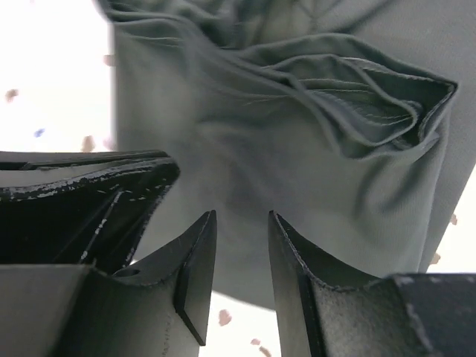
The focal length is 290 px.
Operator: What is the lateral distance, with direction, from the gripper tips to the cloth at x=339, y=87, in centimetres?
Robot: right by 4.8
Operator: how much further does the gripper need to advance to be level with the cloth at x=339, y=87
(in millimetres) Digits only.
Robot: 44
